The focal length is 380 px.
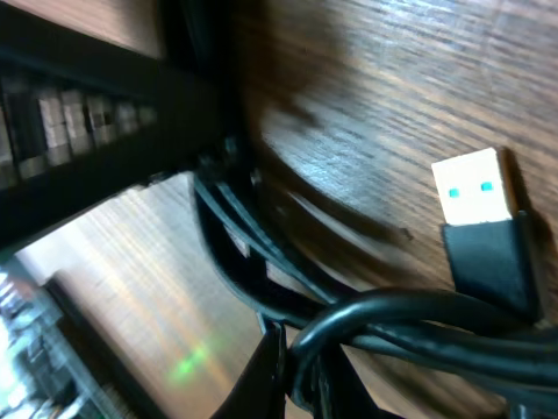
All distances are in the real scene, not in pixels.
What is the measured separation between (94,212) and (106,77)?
0.159 meters

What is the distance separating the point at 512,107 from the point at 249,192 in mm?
70

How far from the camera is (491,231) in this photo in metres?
0.066

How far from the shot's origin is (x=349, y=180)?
9.1cm

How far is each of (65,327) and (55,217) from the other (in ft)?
0.929

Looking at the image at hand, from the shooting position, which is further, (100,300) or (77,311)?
(77,311)

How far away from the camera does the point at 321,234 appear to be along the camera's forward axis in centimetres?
10.4

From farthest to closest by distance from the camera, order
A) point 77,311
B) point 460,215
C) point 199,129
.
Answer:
point 77,311
point 199,129
point 460,215

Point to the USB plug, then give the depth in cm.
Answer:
(474, 190), 6.7 cm

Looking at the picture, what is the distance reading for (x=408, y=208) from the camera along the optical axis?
0.083 meters

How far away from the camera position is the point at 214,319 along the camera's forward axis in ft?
0.551

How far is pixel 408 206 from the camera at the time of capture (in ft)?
0.270

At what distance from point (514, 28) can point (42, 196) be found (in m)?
0.091

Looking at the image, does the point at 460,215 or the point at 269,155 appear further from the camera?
the point at 269,155

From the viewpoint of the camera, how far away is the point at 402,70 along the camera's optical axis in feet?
0.238

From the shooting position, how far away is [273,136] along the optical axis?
103 mm

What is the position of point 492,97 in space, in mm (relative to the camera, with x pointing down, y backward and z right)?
(-20, -63, 37)

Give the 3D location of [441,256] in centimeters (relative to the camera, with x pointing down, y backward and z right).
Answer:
(1.0, -8.1, 3.6)
